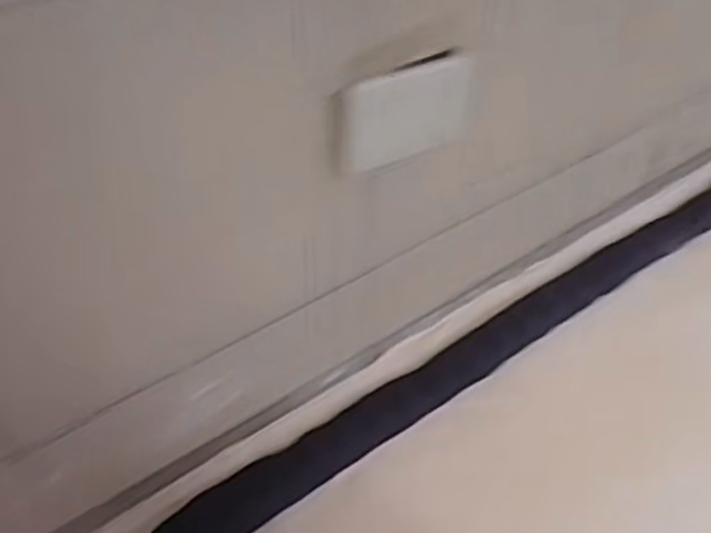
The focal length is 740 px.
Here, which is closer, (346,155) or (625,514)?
(346,155)

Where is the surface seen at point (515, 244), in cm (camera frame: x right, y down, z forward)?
(17.8, -2.4, 80.2)

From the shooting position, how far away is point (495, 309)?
2.465 ft

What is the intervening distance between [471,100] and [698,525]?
425 mm

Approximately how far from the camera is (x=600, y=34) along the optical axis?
2.202 ft

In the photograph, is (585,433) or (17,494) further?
(585,433)

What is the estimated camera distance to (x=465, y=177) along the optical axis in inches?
26.23

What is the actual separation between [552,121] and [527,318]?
0.20 meters

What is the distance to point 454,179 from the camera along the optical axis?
0.66 metres

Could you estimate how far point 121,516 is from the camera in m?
0.62

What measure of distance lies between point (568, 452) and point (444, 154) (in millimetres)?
293

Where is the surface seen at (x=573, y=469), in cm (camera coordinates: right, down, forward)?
(19.7, 18.4, 64.0)

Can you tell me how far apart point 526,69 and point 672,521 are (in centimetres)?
42.1

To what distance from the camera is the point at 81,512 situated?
601 millimetres

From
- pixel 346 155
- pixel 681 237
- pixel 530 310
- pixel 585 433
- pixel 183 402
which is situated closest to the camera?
pixel 346 155

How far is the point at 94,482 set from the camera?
1.959 feet

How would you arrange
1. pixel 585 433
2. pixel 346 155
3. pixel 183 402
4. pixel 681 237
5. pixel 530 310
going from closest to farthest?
pixel 346 155 → pixel 183 402 → pixel 585 433 → pixel 530 310 → pixel 681 237

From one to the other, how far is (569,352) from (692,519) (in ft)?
0.65

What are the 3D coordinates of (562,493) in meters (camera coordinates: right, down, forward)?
(0.182, 0.199, 0.620)

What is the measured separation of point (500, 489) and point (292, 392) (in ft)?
0.66

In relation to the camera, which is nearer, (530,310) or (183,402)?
(183,402)

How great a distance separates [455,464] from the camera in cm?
63.3

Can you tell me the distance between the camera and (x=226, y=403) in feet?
2.08
